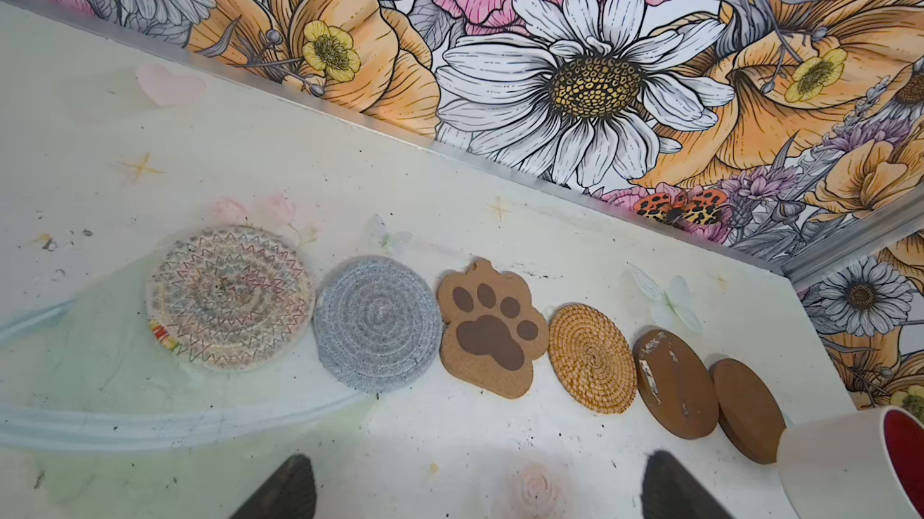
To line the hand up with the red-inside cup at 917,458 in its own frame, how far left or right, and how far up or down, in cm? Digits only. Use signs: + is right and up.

(+32.9, -19.4)

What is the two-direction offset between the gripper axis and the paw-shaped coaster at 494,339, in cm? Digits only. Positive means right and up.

(+1.6, -16.4)

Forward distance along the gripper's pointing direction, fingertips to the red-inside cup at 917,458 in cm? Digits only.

15.1

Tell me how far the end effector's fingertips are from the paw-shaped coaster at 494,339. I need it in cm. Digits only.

29.8

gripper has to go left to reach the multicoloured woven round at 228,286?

Yep

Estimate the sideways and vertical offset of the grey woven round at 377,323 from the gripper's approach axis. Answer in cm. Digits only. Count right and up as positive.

(-8.1, -12.6)

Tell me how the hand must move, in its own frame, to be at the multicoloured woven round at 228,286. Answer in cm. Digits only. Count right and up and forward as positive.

(-18.0, -8.1, +20.3)

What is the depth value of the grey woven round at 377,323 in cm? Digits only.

34.6

